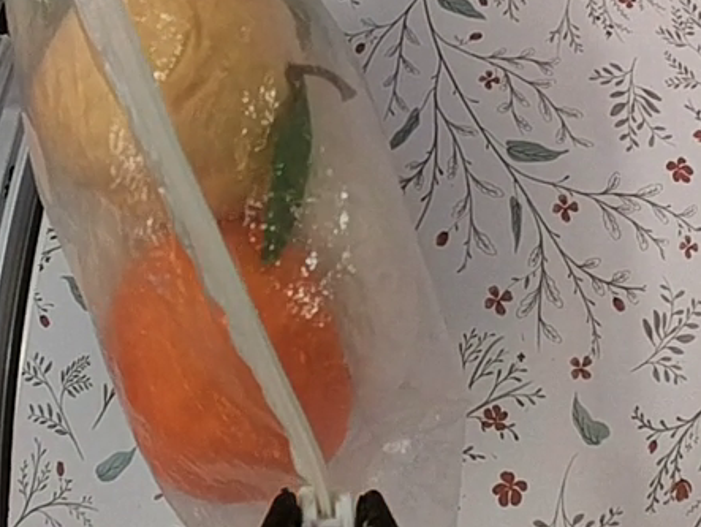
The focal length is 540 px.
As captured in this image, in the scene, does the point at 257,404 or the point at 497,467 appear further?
the point at 497,467

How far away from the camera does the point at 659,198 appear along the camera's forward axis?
10.42 inches

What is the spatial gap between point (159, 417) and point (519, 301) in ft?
0.626

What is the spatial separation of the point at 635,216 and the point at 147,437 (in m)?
0.257

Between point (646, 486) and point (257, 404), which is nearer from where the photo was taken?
point (257, 404)

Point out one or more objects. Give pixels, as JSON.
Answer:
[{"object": "zipper", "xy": [173, 176]}]

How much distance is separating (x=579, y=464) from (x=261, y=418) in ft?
0.614

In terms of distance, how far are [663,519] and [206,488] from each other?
9.01 inches

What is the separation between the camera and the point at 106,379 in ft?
0.884

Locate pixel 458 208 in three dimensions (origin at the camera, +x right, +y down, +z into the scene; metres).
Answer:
(0.056, -0.028, 0.275)

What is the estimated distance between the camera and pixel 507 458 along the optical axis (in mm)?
240

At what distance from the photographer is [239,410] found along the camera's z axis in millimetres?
119

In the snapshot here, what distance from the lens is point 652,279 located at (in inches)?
10.02

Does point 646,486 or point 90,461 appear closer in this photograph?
point 646,486

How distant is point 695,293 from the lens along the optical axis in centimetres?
24.9

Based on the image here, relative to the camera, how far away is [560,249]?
0.264 m

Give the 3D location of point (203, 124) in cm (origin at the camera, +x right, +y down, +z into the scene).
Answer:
(-3.3, -3.1, 11.6)

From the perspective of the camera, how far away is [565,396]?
24.5 centimetres
